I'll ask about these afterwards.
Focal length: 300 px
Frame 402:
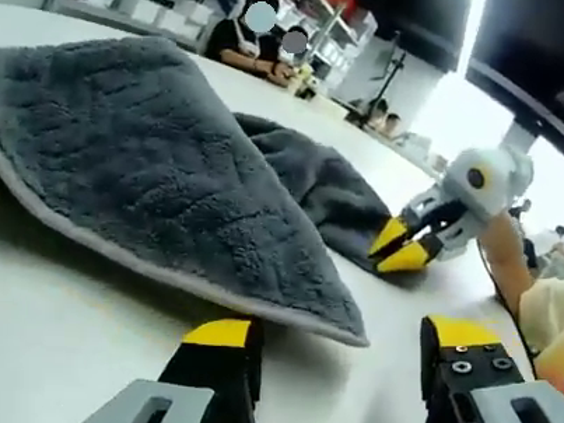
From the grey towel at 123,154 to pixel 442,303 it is 31.5 cm.
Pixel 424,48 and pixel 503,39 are 220.9 cm apart.
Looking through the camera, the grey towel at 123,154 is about 13.8 cm away.
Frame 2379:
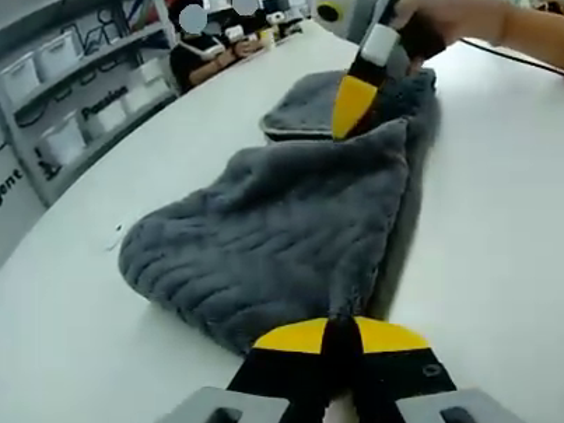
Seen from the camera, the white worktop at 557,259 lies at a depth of 10.6 cm.
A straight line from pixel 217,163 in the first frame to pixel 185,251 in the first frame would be 4.7 cm long.
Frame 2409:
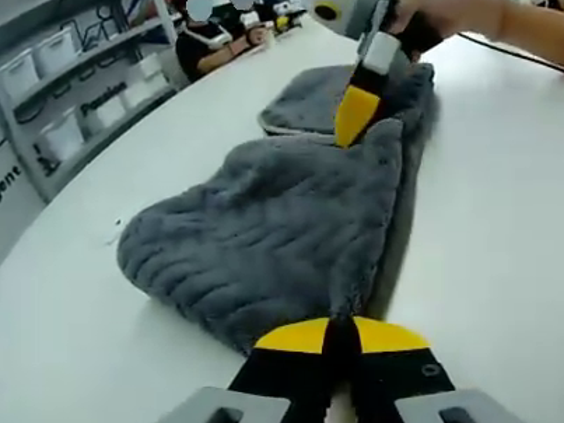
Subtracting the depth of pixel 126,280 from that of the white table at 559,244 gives -13.8 cm.
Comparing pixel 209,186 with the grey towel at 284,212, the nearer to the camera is the grey towel at 284,212.
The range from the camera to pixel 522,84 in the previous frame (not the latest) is 25.1 cm.
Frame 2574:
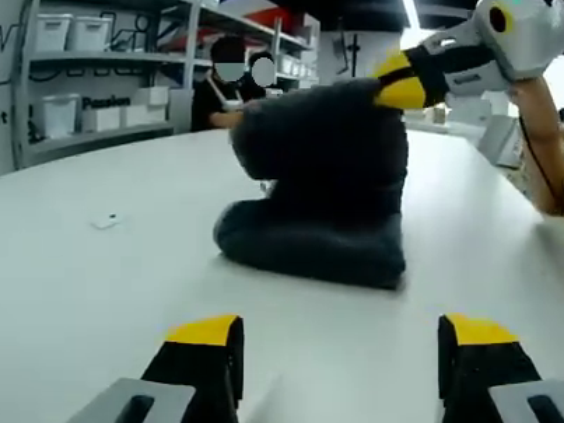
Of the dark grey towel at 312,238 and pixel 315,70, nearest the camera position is the dark grey towel at 312,238.
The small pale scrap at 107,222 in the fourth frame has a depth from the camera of 34.4 cm.
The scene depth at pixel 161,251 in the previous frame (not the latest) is 16.9 cm.
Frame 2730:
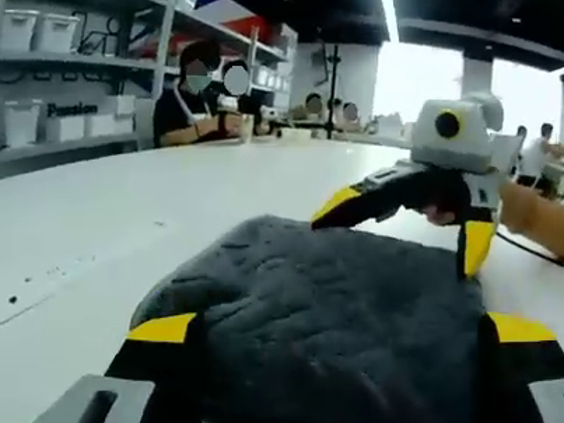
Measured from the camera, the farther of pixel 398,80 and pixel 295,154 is pixel 398,80.
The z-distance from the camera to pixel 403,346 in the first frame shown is 18.8 cm.
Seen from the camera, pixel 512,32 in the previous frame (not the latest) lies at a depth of 14.5 cm.
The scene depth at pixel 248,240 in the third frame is 17.3 cm.
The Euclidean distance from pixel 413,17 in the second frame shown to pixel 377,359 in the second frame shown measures 28.0 cm.
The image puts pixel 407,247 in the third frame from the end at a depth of 16.1 cm.
